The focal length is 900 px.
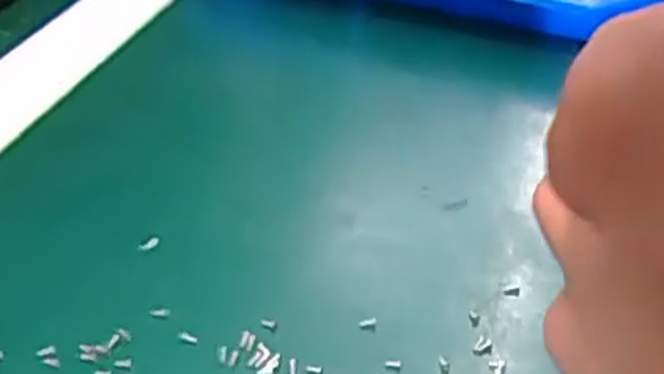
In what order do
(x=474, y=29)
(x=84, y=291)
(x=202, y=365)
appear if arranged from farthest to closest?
(x=474, y=29) → (x=84, y=291) → (x=202, y=365)

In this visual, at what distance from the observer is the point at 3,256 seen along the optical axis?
28.6 cm

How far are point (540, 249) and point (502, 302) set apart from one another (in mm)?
25

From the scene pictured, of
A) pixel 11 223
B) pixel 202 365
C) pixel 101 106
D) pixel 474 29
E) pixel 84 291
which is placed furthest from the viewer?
pixel 474 29

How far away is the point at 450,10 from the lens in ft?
1.342

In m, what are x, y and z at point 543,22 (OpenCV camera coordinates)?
(0.093, -0.073, 0.388)

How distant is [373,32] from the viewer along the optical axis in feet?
1.412

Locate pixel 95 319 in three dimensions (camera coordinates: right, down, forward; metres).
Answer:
(-0.064, 0.036, 0.257)

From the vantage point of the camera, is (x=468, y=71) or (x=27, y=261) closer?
(x=27, y=261)

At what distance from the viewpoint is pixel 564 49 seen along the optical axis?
1.250 ft

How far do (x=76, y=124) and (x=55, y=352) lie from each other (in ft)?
0.403

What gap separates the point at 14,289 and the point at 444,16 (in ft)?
0.748

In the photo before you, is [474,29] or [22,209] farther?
[474,29]

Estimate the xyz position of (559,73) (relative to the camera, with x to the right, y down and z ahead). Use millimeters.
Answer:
(99, -50, 384)

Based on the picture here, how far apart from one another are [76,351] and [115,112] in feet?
0.439

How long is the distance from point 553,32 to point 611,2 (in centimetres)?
3.2

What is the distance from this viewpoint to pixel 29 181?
1.053ft

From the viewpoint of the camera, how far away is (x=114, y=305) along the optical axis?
0.263 metres

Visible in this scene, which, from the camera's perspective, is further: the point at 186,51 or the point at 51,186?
the point at 186,51

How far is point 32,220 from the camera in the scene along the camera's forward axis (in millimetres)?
303

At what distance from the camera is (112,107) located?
36.3cm

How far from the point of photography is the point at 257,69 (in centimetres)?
39.9

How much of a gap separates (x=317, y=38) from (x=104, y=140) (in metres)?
0.125
